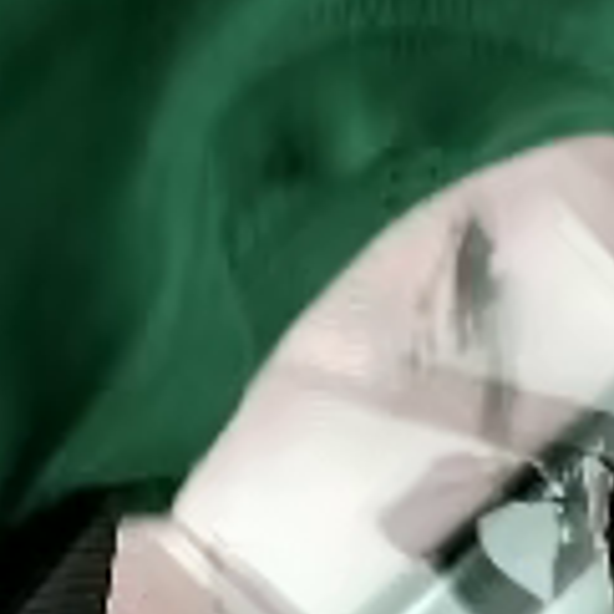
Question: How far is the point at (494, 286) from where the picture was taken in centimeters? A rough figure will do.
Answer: ~30cm.

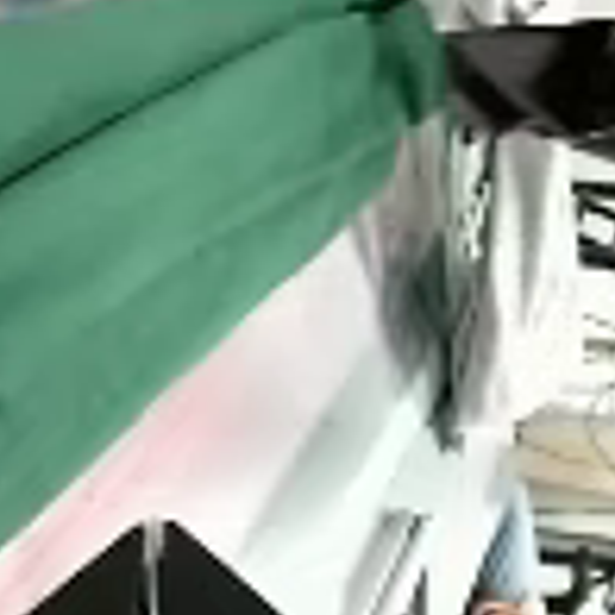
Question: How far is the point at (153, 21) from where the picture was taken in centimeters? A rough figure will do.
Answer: ~52cm.

